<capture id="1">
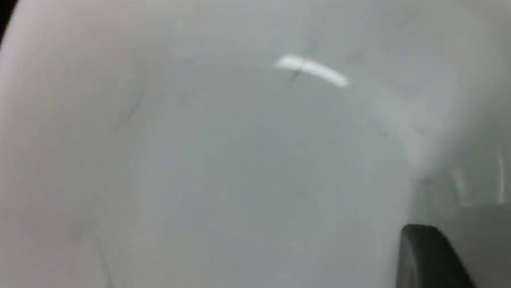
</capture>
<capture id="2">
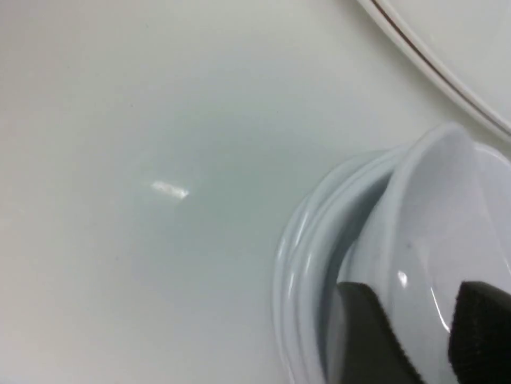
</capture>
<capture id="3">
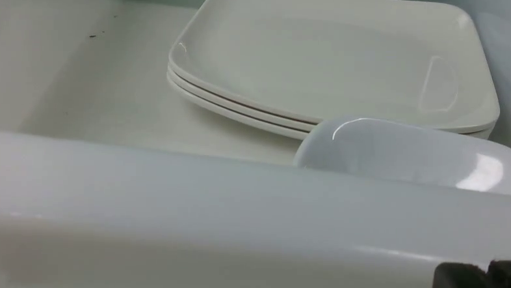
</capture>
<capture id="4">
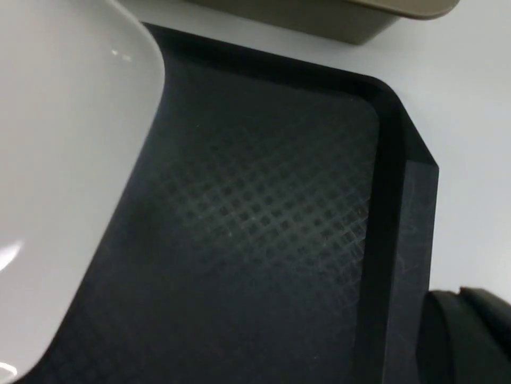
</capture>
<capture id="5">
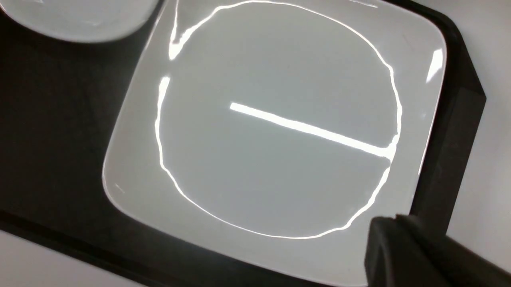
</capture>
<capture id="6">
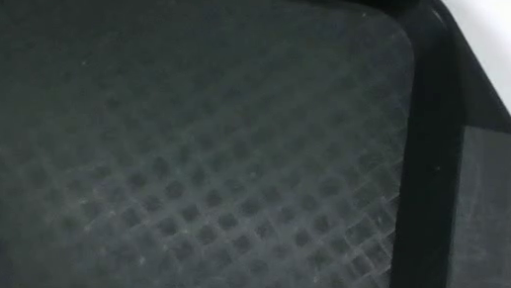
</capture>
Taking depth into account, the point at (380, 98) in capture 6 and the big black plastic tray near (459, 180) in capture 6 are 2.0 inches apart.
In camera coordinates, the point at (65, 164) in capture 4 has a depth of 12.9 inches.
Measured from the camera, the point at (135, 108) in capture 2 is 7.7 inches away.
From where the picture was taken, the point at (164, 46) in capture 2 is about 8.0 inches away.
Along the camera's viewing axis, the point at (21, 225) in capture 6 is 13.2 inches out.
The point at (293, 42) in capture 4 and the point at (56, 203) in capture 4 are 8.4 inches apart.
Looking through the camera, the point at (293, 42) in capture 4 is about 15.3 inches away.
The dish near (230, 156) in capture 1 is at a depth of 5.4 inches.
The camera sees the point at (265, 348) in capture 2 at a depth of 8.3 inches.
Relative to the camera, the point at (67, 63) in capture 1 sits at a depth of 5.2 inches.
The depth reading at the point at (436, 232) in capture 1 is 4.3 inches.
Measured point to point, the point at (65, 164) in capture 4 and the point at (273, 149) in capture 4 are 5.6 inches apart.
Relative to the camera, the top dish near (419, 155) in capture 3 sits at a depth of 12.8 inches.
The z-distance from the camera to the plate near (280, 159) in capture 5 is 12.2 inches.
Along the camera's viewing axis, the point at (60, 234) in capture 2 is 6.9 inches out.
